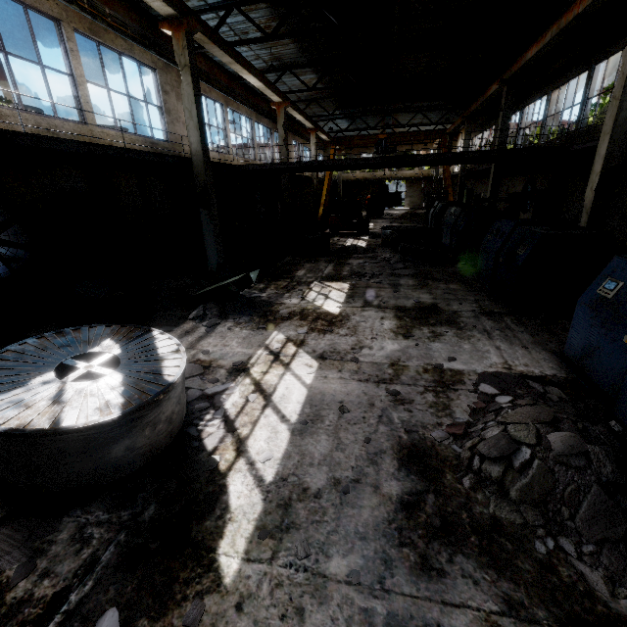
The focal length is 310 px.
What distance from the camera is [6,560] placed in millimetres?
2645

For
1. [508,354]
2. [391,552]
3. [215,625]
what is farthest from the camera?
[508,354]

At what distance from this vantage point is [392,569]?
249 cm

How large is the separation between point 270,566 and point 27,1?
44.5 feet

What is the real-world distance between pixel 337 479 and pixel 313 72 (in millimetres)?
22993

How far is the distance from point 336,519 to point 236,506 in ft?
3.17

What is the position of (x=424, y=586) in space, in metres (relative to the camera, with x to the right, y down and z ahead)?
(0.84, 2.07, 2.38)

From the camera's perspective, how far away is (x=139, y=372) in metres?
3.62

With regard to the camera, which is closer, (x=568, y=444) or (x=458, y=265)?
(x=568, y=444)

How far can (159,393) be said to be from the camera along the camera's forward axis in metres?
3.32

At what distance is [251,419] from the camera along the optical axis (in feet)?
13.8

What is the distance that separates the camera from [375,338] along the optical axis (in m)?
6.32

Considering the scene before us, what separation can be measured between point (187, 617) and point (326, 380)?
3.17m

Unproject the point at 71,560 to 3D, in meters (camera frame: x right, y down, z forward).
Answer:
(-2.03, 2.08, 2.63)

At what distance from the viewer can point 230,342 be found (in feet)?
21.0

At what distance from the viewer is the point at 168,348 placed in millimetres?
4129

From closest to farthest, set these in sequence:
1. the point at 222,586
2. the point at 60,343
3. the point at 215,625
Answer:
the point at 215,625
the point at 222,586
the point at 60,343

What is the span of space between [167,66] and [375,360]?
608 inches

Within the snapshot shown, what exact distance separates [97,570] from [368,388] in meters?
3.54

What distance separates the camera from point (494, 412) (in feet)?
12.8

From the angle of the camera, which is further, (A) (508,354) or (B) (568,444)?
(A) (508,354)

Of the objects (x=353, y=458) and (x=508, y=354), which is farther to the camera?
(x=508, y=354)

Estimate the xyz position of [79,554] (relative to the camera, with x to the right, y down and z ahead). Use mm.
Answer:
(-1997, 2056, 2680)
